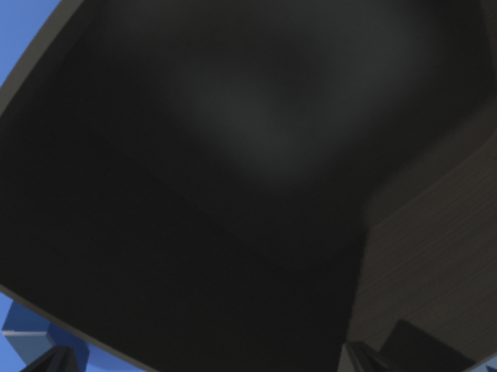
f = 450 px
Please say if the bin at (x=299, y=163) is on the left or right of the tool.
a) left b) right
b)
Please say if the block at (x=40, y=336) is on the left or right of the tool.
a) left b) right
a)
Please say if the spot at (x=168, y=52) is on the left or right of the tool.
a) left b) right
a)
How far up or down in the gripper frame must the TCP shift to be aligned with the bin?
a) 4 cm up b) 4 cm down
a)
